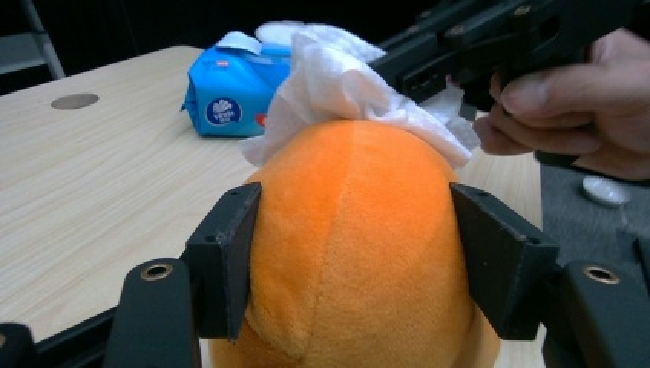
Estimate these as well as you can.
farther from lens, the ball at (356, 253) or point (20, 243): point (20, 243)
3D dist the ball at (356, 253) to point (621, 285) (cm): 5.0
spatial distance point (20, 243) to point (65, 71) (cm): 189.8
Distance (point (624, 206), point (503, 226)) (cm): 163.7
